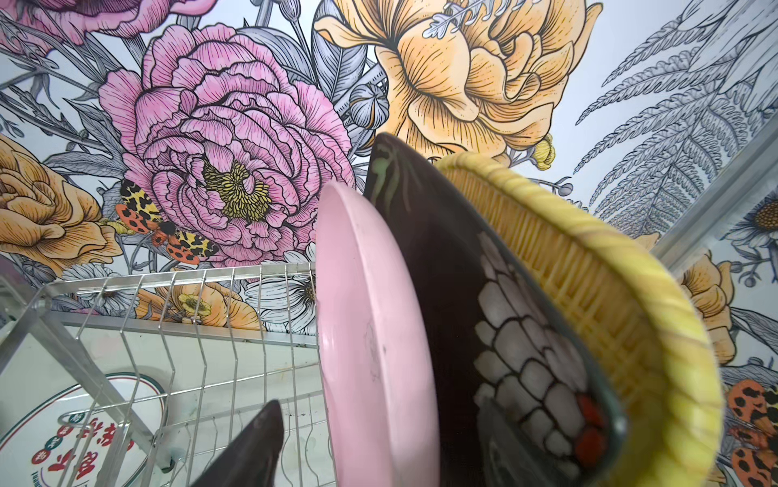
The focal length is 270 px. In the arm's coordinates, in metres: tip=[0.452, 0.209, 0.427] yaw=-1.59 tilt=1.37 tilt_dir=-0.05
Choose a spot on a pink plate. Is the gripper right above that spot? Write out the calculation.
Pink plate: at (395, 447)
Where the gripper would land: (383, 410)
Gap right in the image ~ 0.002 m
Gap up in the image ~ -0.014 m
Image right, in the arm's axes = (cos(yaw), sin(yaw)) = (cos(-1.59), sin(-1.59)) = (-0.019, -1.000)
Image up, in the arm's axes = (-sin(yaw), cos(yaw)) = (1.000, -0.019)
Move = gap right * image right + gap up * image up = 0.002 * (-0.019, -1.000) + (-0.014) * (1.000, -0.019) = (-0.014, -0.002) m
New position = tip + move = (0.452, 0.209) + (-0.014, -0.002) = (0.438, 0.207) m
Length of the move = sqrt((-0.014)**2 + (-0.002)**2) = 0.014 m
Lined up (within 0.02 m)? 0.014 < 0.02, so yes
